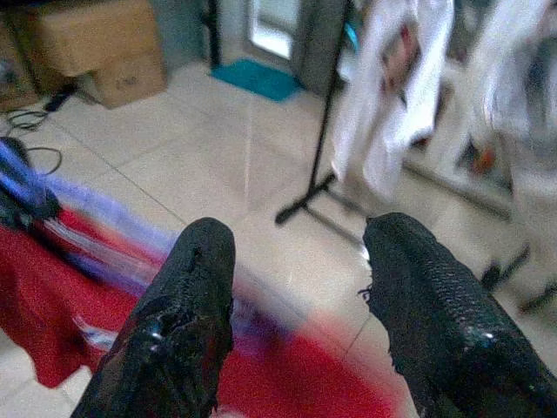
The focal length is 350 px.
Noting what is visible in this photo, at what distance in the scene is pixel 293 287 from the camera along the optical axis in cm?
100.7

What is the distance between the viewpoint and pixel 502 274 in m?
0.904

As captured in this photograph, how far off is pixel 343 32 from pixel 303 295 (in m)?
0.708

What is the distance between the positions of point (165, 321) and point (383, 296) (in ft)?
0.172

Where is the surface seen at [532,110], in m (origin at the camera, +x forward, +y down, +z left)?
(0.750, -0.200, -0.537)

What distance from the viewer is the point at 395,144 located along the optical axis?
0.771 m

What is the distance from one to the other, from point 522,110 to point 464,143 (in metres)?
0.478

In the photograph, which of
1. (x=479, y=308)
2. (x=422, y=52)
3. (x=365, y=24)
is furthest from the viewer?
(x=365, y=24)

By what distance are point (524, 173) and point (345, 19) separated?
1.782 feet

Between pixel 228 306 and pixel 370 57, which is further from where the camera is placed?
pixel 370 57

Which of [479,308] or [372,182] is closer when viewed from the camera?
[479,308]

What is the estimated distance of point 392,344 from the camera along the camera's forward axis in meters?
0.084

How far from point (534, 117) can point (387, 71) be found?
0.323 m

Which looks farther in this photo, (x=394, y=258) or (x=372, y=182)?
(x=372, y=182)

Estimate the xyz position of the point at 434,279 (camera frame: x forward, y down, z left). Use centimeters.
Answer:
(6.6, 1.4, -2.9)

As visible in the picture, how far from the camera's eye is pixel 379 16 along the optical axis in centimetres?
80.4

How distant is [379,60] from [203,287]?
83.9cm

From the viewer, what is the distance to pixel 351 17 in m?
0.881

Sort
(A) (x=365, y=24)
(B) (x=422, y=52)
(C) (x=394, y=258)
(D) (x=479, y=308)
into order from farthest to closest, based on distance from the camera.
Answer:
(A) (x=365, y=24)
(B) (x=422, y=52)
(C) (x=394, y=258)
(D) (x=479, y=308)

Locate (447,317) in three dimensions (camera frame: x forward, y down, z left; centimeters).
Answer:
(6.0, 1.9, -2.9)

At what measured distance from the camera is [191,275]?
7.0 cm

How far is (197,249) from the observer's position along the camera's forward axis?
0.077m

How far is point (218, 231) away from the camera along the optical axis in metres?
0.089
